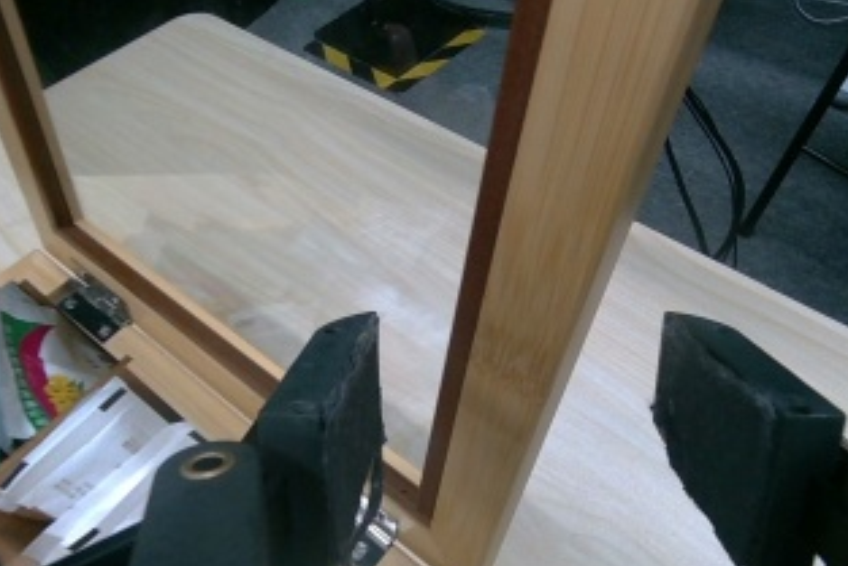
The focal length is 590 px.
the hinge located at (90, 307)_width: 18 mm
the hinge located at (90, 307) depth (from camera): 234 mm
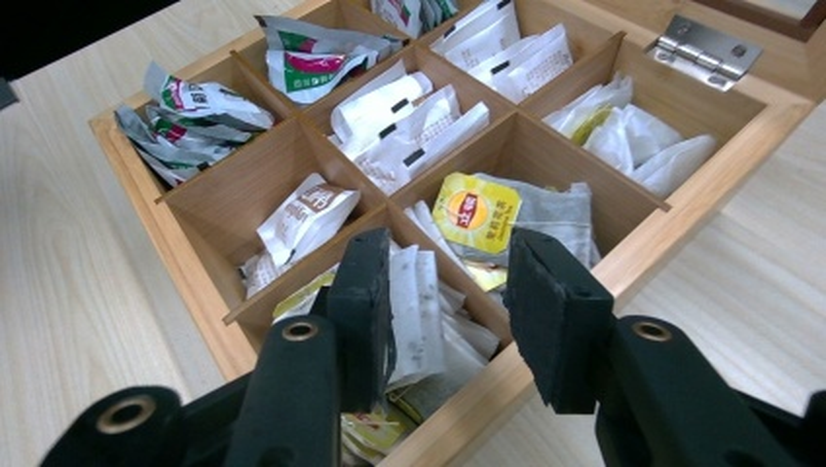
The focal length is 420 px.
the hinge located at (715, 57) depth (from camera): 180 mm
